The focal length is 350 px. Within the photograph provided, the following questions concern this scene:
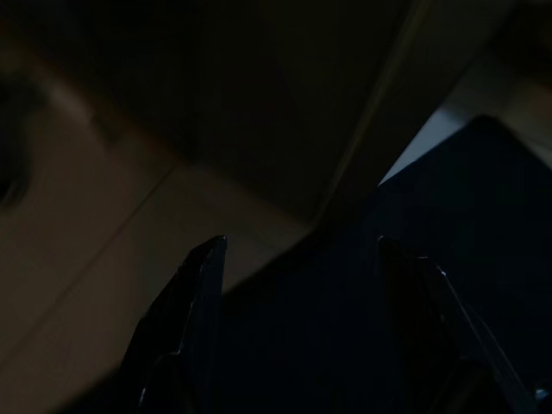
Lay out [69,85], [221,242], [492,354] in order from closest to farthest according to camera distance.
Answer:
[492,354]
[221,242]
[69,85]

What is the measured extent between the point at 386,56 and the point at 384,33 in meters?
0.020

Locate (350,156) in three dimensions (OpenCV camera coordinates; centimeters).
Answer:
(9.1, -6.3, 41.8)

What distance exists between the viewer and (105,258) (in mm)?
706

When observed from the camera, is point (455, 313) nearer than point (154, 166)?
Yes

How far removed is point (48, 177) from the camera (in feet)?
2.602

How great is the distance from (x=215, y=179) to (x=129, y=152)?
0.721 feet

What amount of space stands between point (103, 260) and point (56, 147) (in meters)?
0.324

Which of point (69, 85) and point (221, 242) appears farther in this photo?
point (69, 85)

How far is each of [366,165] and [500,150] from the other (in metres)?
0.616

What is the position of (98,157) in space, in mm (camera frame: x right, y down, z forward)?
(-418, -120, 811)

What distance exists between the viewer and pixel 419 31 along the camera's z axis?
23.6cm

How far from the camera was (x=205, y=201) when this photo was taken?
0.776 m

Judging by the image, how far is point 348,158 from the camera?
0.422m

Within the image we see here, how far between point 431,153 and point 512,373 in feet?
2.760

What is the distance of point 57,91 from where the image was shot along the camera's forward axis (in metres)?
0.849

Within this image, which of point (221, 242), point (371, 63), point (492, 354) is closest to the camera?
point (492, 354)

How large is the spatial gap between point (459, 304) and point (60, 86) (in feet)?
3.034

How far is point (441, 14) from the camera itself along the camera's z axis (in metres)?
0.219

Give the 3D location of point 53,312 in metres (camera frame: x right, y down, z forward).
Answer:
(-0.421, 0.198, 0.646)

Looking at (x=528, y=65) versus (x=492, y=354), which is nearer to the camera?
(x=492, y=354)

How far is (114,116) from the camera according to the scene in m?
0.832

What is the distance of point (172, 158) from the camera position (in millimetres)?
810
